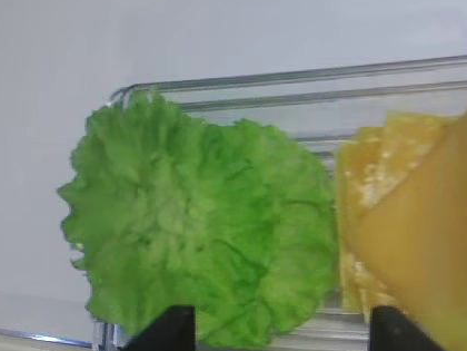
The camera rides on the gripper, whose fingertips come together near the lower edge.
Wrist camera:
[INFO] the lettuce lateral side relative to the gripper: Left.
[INFO] forward TCP travel left to the lettuce: 13.8 centimeters.
